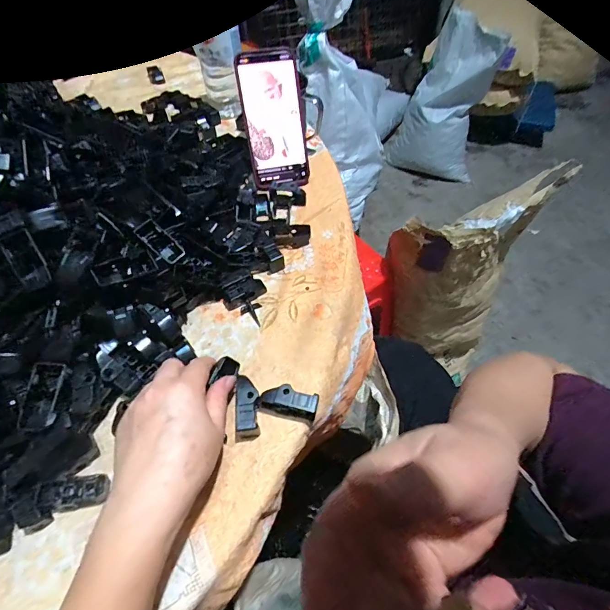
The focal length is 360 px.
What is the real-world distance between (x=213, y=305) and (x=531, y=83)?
1.11 meters

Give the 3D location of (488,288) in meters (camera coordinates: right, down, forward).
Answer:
(0.416, -0.038, 0.817)

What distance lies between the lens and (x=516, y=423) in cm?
24.9

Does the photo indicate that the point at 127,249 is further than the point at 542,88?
No

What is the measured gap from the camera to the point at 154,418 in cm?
25.0

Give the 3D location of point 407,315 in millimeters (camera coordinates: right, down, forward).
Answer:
(234, 25, 823)

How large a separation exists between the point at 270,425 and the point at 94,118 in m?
0.44

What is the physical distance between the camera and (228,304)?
39.0 centimetres

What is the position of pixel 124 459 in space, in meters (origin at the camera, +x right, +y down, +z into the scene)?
(-0.117, 0.100, 0.241)

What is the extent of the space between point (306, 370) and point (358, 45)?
73.65 inches

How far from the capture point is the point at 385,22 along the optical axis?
1.53 metres

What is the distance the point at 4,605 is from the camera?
0.25 meters

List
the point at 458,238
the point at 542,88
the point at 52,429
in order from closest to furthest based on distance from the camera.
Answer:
the point at 52,429 < the point at 458,238 < the point at 542,88

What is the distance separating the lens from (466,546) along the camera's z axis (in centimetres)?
16.9

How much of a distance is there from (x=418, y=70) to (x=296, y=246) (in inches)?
57.26

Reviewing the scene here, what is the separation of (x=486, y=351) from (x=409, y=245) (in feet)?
1.98

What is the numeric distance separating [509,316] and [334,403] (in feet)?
3.03

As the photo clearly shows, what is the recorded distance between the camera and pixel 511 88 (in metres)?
1.04

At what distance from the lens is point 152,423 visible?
249mm

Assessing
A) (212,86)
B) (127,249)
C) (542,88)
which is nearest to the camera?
(127,249)

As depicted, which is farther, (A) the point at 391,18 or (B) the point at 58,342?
(A) the point at 391,18

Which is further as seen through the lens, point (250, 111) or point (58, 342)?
point (250, 111)

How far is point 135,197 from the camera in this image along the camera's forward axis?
36.9cm
